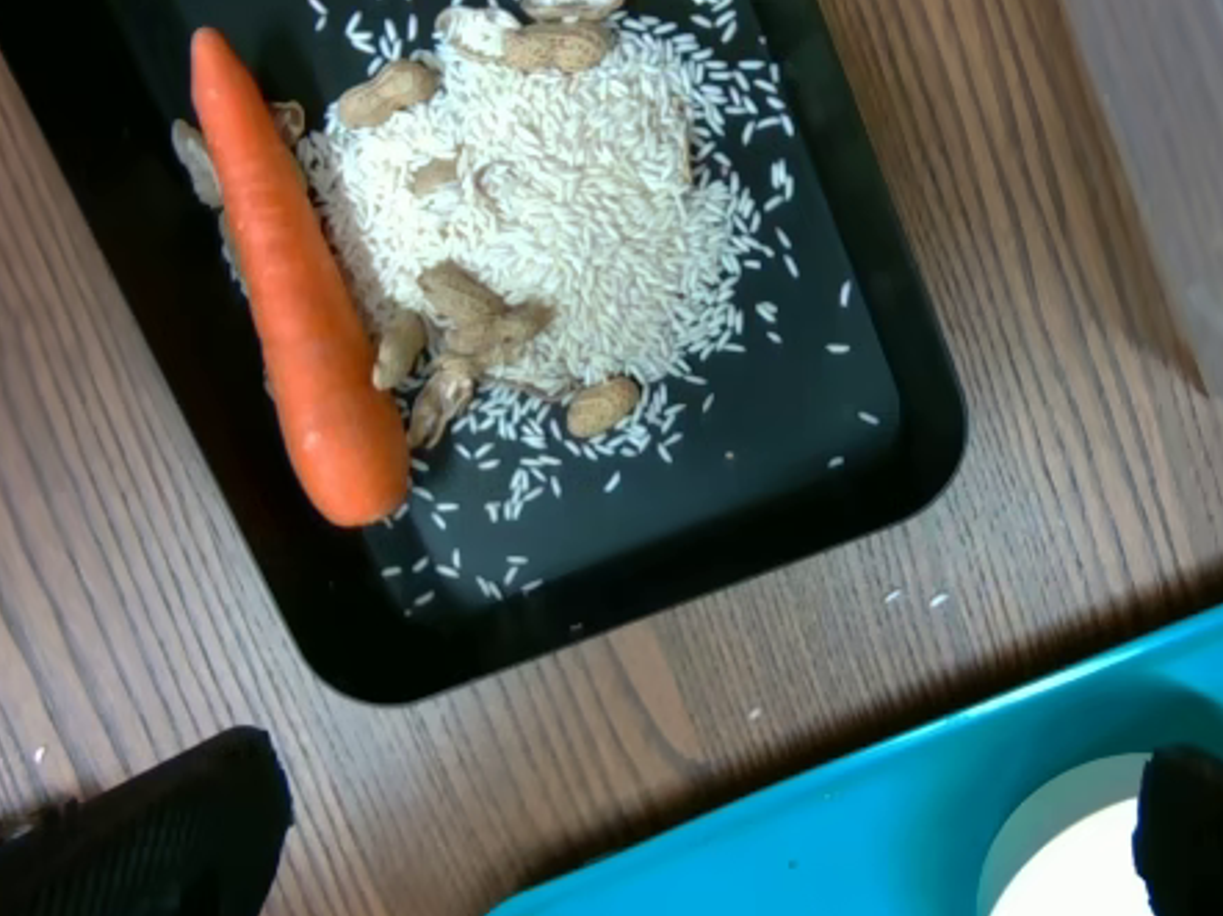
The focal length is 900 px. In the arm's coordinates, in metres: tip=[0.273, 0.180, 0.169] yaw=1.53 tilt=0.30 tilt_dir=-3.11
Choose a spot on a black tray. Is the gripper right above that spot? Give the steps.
Black tray: at (726, 513)
Spot straight below the gripper: (724, 487)
Offset right in the picture ≈ 0.000 m
Offset up in the picture ≈ -0.008 m
Picture right, in the arm's axes = (cos(yaw), sin(yaw)) = (cos(1.53), sin(1.53)) = (0.041, 0.999)
Picture up, in the arm's axes = (-sin(yaw), cos(yaw)) = (-0.999, 0.041)
Move = offset right × picture right + offset up × picture up = 0.000 × (0.041, 0.999) + (-0.008) × (-0.999, 0.041) = (0.008, 0.000) m
Target = tip + move = (0.273, 0.180) + (0.008, 0.000) = (0.281, 0.180) m
Length of the move = √(0.008² + 0.000²) = 0.008 m
Lined up (within 0.02 m)? 0.008 < 0.02, so yes
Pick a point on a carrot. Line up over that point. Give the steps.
Carrot: at (338, 416)
Spot straight below the gripper: (724, 487)
Offset right in the picture ≈ -0.103 m
Offset up in the picture ≈ 0.023 m
Picture right, in the arm's axes = (cos(yaw), sin(yaw)) = (cos(1.53), sin(1.53)) = (0.041, 0.999)
Picture up, in the arm's axes = (-sin(yaw), cos(yaw)) = (-0.999, 0.041)
Move = offset right × picture right + offset up × picture up = -0.103 × (0.041, 0.999) + 0.023 × (-0.999, 0.041) = (-0.027, -0.102) m
Target = tip + move = (0.273, 0.180) + (-0.027, -0.102) = (0.246, 0.078) m
Length of the move = √((-0.027)² + (-0.102)²) = 0.106 m
Lined up before the move (within 0.02 m)? 0.106 ≥ 0.02, so no
